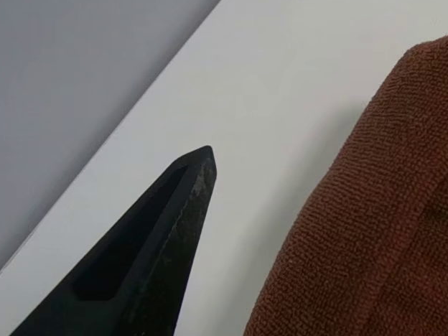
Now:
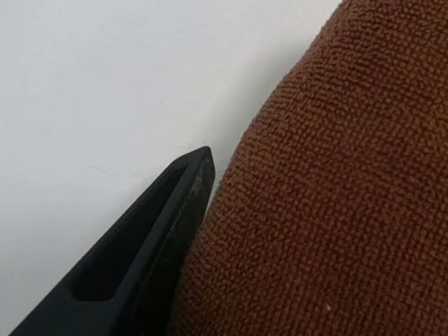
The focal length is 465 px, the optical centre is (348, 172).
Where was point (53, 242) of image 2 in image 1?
[204, 298]
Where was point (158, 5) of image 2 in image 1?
[288, 107]
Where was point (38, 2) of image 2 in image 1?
[197, 106]
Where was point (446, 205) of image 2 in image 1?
moved
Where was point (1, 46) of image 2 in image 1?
[169, 140]
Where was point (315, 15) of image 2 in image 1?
hidden
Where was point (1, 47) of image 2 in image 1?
[169, 141]
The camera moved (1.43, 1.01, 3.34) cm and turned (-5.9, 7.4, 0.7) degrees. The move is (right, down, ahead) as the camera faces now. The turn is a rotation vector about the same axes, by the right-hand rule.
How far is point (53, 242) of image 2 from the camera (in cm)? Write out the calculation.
Match in image 1: (204, 298)
Lens distortion: small
Without the rotation = (204, 298) rotated by (5.9, -7.4, -0.7) degrees = (141, 255)
Shift in x = 141 - 53 = 88 px
Pixels from centre = 141 - 348 = -207 px
Depth = (focal length × move right - pixels from centre × move ahead) / shift = (465 × 1.43 - (-207) × 3.34) / 88 = (664.95 - (-691.38)) / 88 = 1356.33 / 88 = 15.4 cm
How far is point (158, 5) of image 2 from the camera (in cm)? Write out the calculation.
Match in image 1: (288, 107)
Lens distortion: small
Without the rotation = (288, 107) rotated by (5.9, -7.4, -0.7) degrees = (222, 56)
Shift in x = 222 - 158 = 64 px
Pixels from centre = 222 - 348 = -126 px
Depth = (focal length × move right - pixels from centre × move ahead) / shift = (465 × 1.43 - (-126) × 3.34) / 64 = (664.95 - (-420.84)) / 64 = 1085.79 / 64 = 17.0 cm
